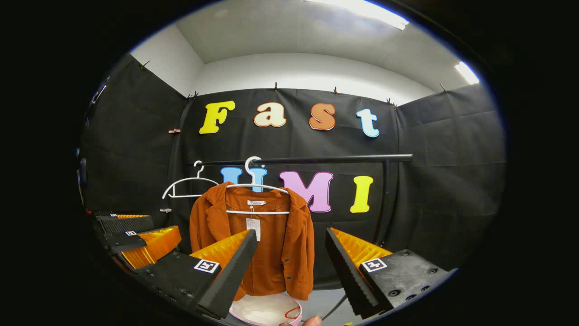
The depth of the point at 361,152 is 0.993 meters.
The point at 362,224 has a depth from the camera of 0.893 meters.
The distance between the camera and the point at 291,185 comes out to 0.921 meters.
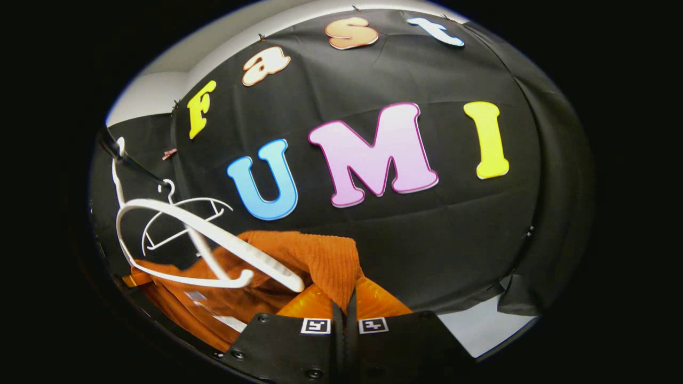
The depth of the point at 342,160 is 0.503 meters.
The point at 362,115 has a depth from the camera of 0.460 meters.
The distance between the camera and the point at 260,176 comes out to 0.585 meters.
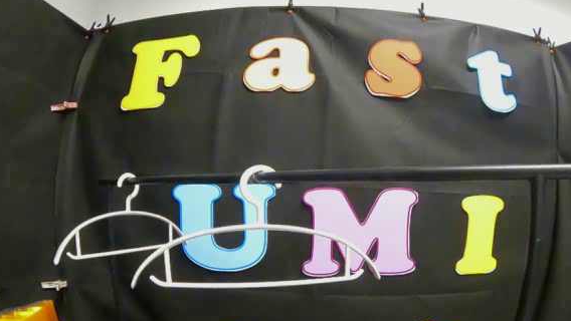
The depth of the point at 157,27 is 1.114 meters.
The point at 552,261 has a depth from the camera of 0.792 meters.
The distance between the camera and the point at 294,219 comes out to 0.945 meters.
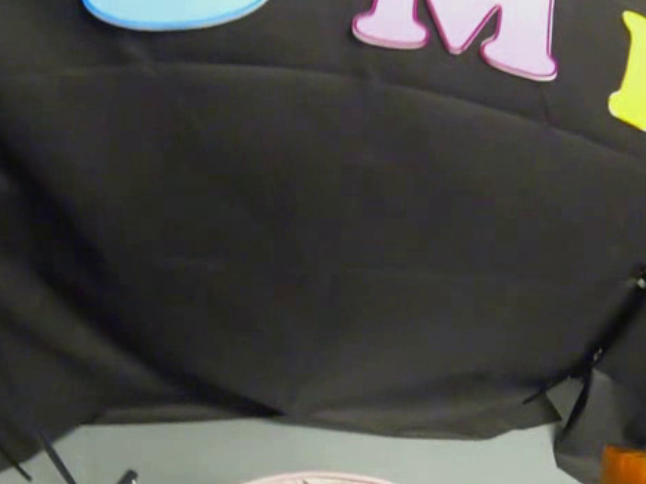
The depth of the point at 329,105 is 0.616 meters.
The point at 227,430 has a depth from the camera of 1.018 meters.
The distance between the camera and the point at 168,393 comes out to 0.940 meters.
